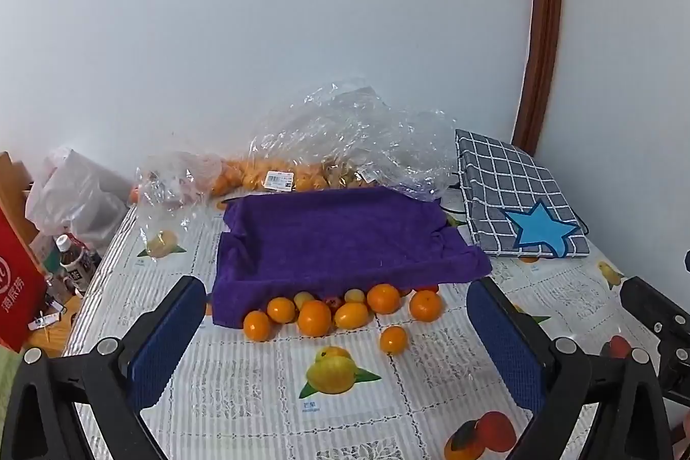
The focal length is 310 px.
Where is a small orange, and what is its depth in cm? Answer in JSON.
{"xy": [383, 299], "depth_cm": 36.2}
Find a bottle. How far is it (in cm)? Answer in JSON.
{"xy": [75, 259], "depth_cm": 41.5}
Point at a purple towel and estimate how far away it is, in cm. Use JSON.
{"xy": [323, 244], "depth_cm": 48.0}
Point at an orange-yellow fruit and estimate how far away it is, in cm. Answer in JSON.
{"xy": [281, 310], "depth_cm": 34.3}
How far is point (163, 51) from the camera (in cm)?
52.7
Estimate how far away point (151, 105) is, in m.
0.582
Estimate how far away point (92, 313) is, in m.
0.319
